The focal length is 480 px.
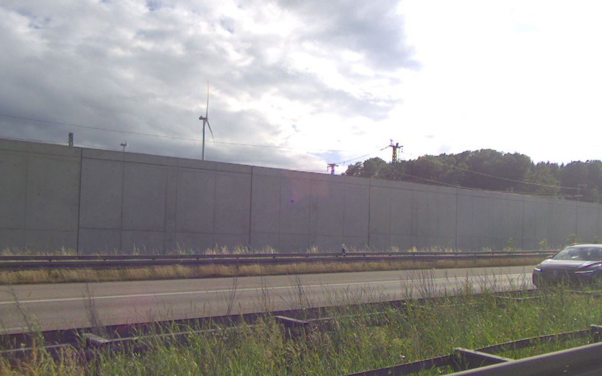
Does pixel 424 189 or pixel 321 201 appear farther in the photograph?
pixel 424 189

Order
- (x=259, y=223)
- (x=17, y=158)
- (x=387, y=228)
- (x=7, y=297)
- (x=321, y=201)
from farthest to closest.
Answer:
(x=387, y=228), (x=321, y=201), (x=259, y=223), (x=17, y=158), (x=7, y=297)

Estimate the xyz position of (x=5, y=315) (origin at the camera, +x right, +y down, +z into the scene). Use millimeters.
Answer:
(-5609, 2313, 8307)

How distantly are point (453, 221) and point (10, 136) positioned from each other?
109 feet

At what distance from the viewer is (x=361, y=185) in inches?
1359

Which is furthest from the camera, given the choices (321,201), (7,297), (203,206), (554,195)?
(554,195)

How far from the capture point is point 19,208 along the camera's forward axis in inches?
816

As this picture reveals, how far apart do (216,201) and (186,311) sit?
18253mm

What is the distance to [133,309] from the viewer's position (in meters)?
9.08

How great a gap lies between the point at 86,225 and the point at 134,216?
251 cm

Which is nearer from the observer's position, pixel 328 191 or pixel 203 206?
pixel 203 206

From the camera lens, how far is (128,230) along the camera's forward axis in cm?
2385

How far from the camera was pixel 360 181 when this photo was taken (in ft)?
114

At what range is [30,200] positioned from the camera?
828 inches

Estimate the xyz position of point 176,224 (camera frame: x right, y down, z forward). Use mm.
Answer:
(-6850, 1911, 25586)

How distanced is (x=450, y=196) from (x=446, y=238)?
11.1 feet

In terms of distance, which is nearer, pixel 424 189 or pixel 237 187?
pixel 237 187

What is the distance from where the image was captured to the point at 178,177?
1018 inches

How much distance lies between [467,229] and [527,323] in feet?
127

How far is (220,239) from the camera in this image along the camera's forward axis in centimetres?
2721

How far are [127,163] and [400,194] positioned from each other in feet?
69.2

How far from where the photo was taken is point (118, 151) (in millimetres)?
23838

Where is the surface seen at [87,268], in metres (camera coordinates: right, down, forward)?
(-7.91, 2.84, 16.68)
